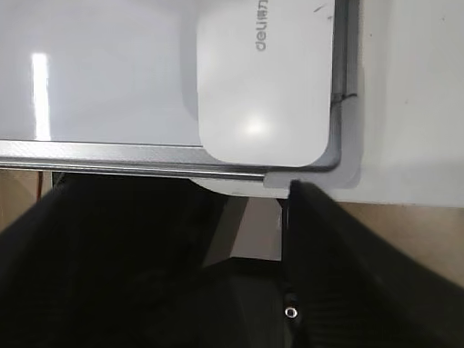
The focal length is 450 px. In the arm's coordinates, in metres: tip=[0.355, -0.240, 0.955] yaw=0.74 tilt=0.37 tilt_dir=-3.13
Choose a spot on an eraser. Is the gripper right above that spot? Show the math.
Eraser: at (266, 46)
Going straight down, the gripper lands at: (232, 135)
Offset right in the image ≈ 0.014 m
Offset up in the image ≈ 0.042 m
Image right, in the arm's axes = (cos(yaw), sin(yaw)) = (cos(0.74), sin(0.74)) = (0.738, 0.674)
Image up, in the arm's axes = (-sin(yaw), cos(yaw)) = (-0.674, 0.738)
Move = offset right × image right + offset up × image up = 0.014 × (0.738, 0.674) + 0.042 × (-0.674, 0.738) = (-0.018, 0.040) m
New position = tip + move = (0.355, -0.240) + (-0.018, 0.040) = (0.337, -0.200) m
Length of the move = √((-0.018)² + 0.040²) = 0.044 m
Lined up (within 0.02 m)? 0.044 ≥ 0.02, so no
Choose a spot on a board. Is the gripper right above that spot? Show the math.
Board: at (28, 27)
Going straight down, the gripper lands at: (232, 135)
Offset right in the image ≈ -0.128 m
Offset up in the image ≈ 0.052 m
Image right, in the arm's axes = (cos(yaw), sin(yaw)) = (cos(0.74), sin(0.74)) = (0.738, 0.674)
Image up, in the arm's axes = (-sin(yaw), cos(yaw)) = (-0.674, 0.738)
Move = offset right × image right + offset up × image up = -0.128 × (0.738, 0.674) + 0.052 × (-0.674, 0.738) = (-0.130, -0.048) m
New position = tip + move = (0.355, -0.240) + (-0.130, -0.048) = (0.225, -0.288) m
Length of the move = √((-0.130)² + (-0.048)²) = 0.139 m
Lined up (within 0.02 m)? 0.139 ≥ 0.02, so no
